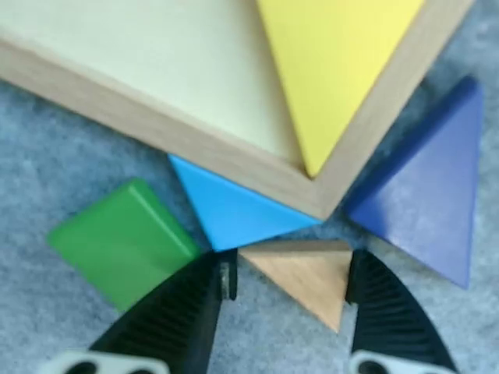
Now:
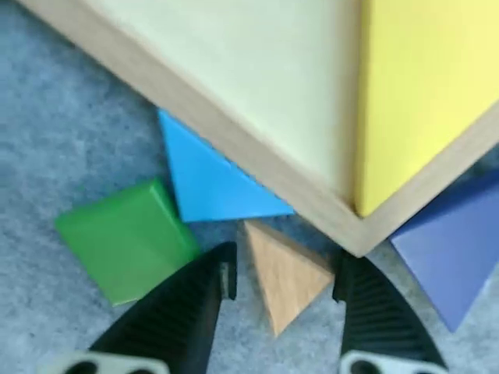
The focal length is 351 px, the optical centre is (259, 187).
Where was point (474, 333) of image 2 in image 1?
[489, 275]
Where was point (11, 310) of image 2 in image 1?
[23, 338]
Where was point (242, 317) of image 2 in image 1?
[238, 303]
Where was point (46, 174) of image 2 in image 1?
[9, 201]
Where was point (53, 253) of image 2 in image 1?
[41, 276]
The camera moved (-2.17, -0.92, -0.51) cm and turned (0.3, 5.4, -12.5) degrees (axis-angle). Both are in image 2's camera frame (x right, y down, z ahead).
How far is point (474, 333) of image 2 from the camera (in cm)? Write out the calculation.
Match in image 1: (489, 275)
Lens distortion: small
Without the rotation = (489, 275) rotated by (-0.3, -5.4, 12.5) degrees = (422, 314)
Disparity in x = 422 - 474 = -52 px
Pixels from centre = 422 - 259 = 163 px
Depth = (focal length * move right - pixels from centre * move ahead) / disparity = (351 * (-2.17) - 163 * (-0.51)) / (-52) = (-761.67 - (-83.13)) / (-52) = -678.54 / (-52) = 13.0 cm
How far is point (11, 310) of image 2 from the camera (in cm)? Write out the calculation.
Match in image 1: (23, 338)
Lens distortion: small
Without the rotation = (23, 338) rotated by (-0.3, -5.4, 12.5) degrees = (-59, 289)
Disparity in x = -59 - 11 = -70 px
Pixels from centre = -59 - 259 = -318 px
Depth = (focal length * move right - pixels from centre * move ahead) / disparity = (351 * (-2.17) - (-318) * (-0.51)) / (-70) = (-761.67 - 162.18) / (-70) = -923.85 / (-70) = 13.2 cm
